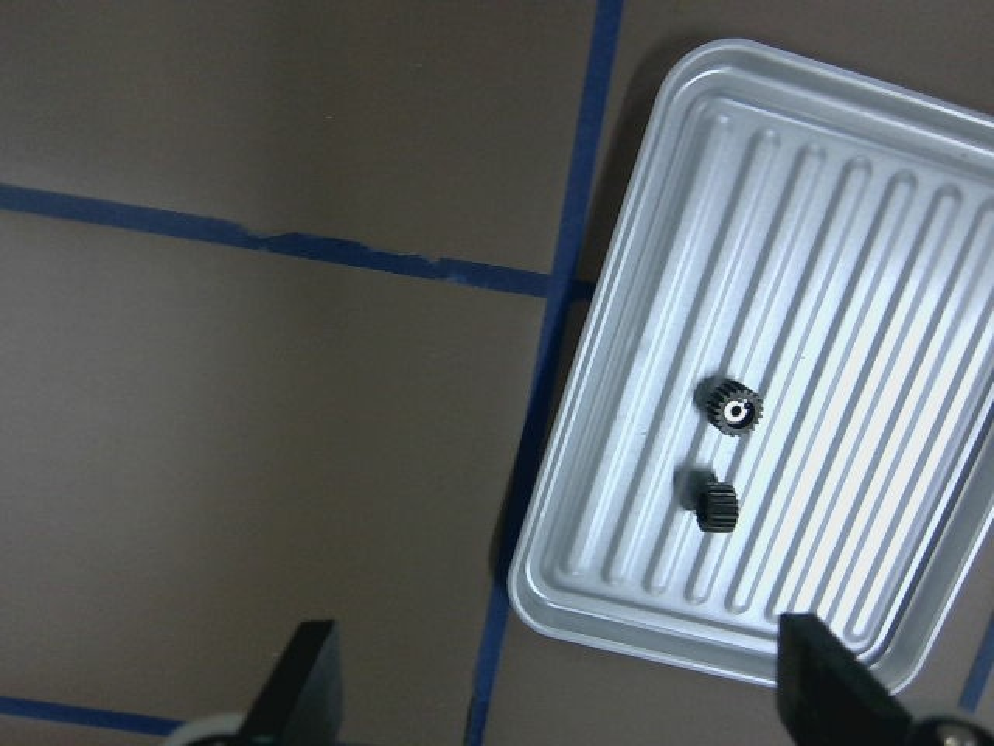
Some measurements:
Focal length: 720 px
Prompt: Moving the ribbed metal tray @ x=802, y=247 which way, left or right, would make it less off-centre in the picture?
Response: left

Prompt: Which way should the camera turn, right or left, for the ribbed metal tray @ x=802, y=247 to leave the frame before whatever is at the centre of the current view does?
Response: left

